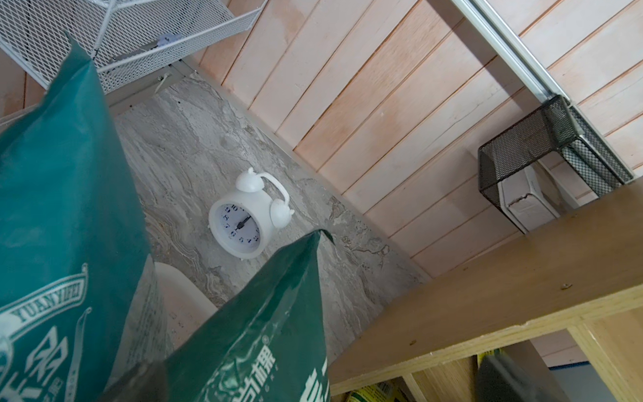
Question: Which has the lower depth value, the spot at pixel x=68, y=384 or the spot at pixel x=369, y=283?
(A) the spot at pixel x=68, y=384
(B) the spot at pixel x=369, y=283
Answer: (A)

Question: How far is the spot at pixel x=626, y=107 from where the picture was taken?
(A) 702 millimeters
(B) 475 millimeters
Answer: (B)

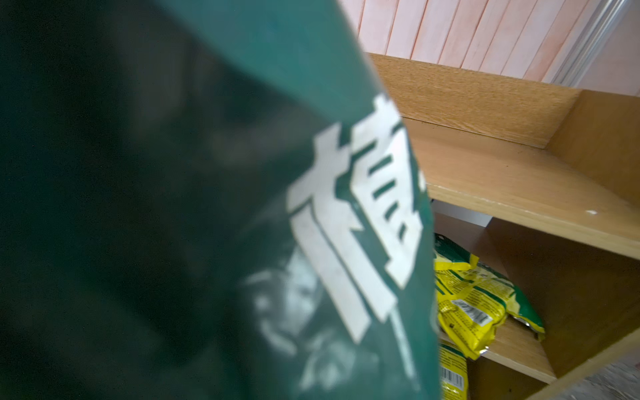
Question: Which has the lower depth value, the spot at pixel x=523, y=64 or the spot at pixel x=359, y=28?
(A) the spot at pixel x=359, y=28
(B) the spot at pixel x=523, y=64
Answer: (A)

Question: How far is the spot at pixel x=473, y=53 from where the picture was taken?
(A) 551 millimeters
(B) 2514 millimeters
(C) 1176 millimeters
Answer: (A)

